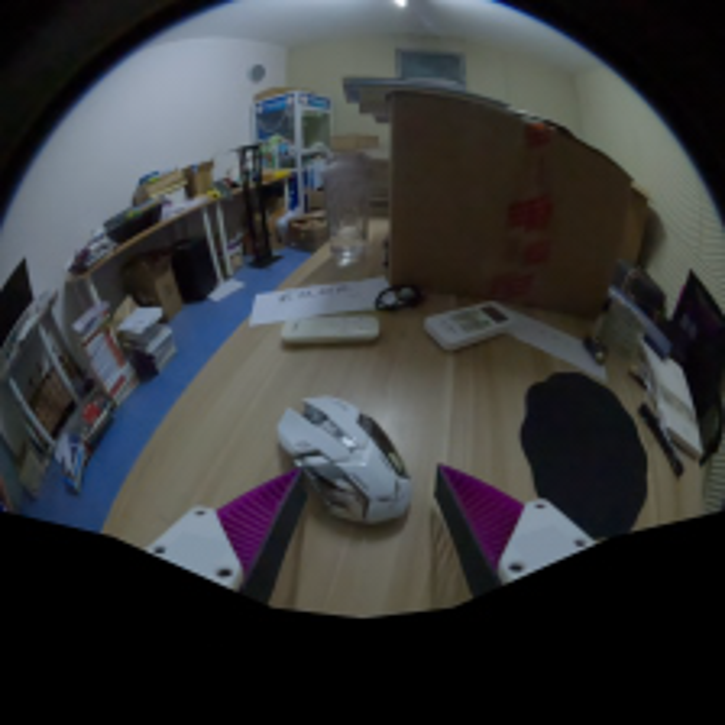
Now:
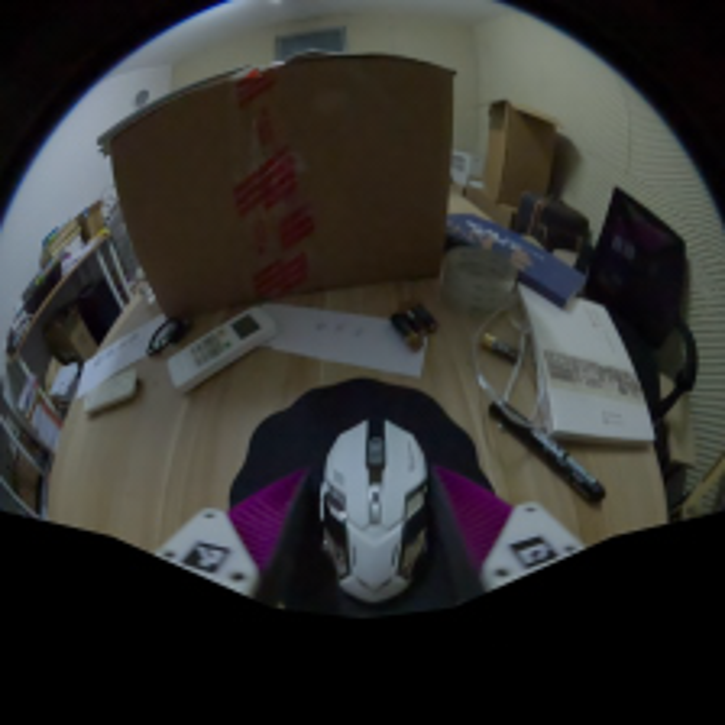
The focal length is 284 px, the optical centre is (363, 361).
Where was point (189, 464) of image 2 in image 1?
[473, 409]
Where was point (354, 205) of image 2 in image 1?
[574, 252]
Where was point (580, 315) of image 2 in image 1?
[670, 368]
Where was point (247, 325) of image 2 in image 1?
[494, 313]
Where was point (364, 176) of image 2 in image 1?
[584, 235]
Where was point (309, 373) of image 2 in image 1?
[548, 362]
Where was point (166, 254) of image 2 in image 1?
[429, 227]
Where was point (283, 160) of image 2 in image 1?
[546, 202]
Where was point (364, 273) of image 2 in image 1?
[561, 302]
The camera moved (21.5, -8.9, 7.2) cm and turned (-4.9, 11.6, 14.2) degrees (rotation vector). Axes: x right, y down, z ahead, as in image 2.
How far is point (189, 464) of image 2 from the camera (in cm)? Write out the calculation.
Same point in image 1: (473, 409)
Lens distortion: too large to triangulate
Estimated depth ~ 20.6 cm
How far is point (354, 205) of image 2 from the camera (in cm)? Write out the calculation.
Same point in image 1: (574, 252)
Lens distortion: too large to triangulate
Estimated depth ~ 28.5 cm
